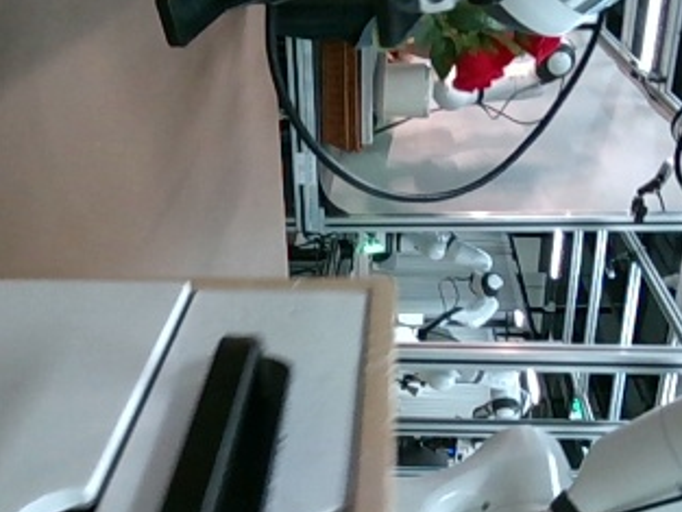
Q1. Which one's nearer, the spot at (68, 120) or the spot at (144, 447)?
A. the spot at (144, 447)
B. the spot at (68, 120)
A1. A

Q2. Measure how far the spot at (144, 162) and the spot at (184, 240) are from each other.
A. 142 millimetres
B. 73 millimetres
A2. A

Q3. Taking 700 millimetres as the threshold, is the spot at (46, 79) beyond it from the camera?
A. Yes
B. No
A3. B

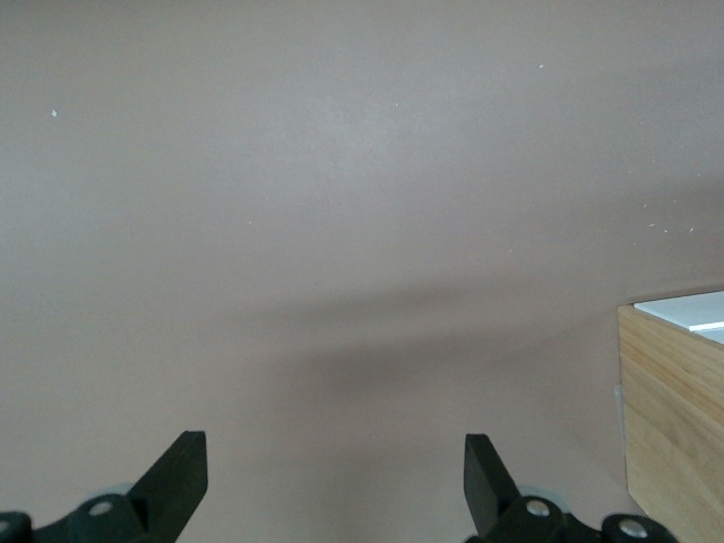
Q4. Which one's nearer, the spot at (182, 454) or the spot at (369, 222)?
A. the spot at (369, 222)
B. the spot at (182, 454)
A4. B

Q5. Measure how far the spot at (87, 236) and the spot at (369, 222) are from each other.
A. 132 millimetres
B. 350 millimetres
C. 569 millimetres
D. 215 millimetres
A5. B

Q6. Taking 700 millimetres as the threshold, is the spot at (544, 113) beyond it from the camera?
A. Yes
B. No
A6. B

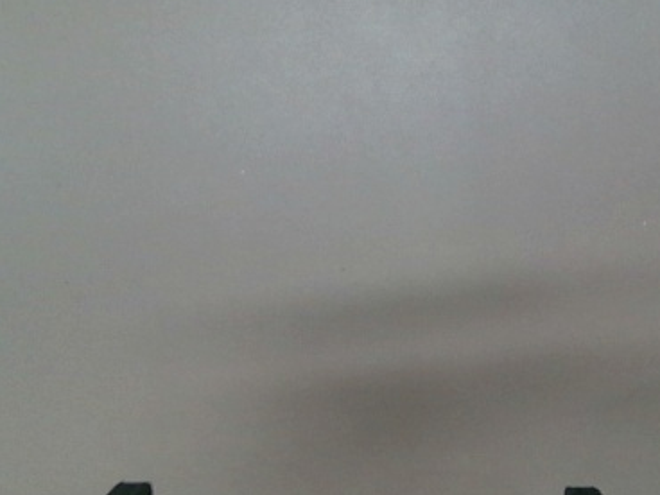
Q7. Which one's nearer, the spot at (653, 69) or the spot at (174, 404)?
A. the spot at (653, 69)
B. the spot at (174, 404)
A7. A

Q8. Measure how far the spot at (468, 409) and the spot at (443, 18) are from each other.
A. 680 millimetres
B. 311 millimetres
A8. B

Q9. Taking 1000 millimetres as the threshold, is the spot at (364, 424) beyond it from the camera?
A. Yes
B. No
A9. B

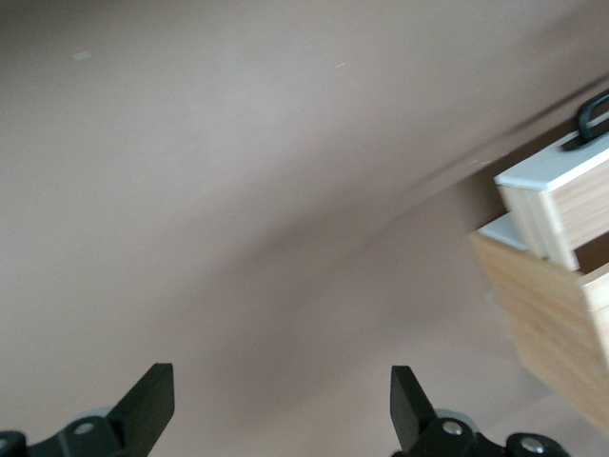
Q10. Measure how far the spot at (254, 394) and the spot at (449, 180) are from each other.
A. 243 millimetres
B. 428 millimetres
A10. B

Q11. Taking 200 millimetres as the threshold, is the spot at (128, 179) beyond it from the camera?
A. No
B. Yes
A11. B

